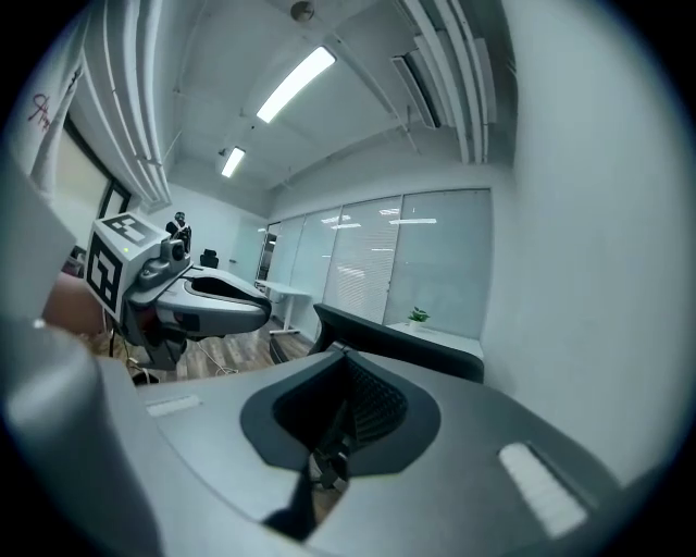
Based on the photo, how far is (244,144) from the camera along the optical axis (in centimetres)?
245.7

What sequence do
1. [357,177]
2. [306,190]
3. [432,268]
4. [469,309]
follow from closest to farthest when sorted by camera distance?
[469,309]
[432,268]
[357,177]
[306,190]

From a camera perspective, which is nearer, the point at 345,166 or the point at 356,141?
the point at 356,141

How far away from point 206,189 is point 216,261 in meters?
1.827

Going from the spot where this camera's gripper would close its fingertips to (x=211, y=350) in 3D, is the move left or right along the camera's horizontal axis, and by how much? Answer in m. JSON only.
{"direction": "left", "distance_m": 1.614}

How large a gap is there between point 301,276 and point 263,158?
280.1 centimetres

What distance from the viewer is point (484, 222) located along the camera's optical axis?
56.30 inches

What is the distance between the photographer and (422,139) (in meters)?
1.941

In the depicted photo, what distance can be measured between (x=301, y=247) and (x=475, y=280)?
9.788 feet

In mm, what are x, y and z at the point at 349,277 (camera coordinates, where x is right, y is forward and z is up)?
(5, 2419, -39)

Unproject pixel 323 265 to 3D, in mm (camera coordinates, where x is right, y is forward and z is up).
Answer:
(-444, 2804, 160)

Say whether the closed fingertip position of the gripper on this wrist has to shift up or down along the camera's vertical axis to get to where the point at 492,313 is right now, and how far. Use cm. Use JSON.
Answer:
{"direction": "down", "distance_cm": 31.7}

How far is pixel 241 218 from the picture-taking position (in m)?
3.889

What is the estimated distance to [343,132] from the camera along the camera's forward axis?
86.87 inches

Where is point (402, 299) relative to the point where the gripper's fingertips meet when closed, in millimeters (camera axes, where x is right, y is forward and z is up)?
(643, 1781, -237)

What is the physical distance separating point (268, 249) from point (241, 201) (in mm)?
1520

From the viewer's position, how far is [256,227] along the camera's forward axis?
4.253m

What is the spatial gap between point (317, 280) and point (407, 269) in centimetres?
157.4

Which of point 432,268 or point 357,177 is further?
point 357,177

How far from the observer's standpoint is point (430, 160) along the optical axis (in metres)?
1.857

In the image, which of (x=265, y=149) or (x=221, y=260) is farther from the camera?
(x=221, y=260)

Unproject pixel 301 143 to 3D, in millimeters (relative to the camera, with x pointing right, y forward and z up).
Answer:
(-888, 2526, 2472)

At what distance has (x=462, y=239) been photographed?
1563mm

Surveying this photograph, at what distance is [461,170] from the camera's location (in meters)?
1.595

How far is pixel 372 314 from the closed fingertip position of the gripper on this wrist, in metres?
2.070

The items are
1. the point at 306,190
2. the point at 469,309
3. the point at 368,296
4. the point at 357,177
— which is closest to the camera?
the point at 469,309

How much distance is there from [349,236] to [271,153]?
8.459 ft
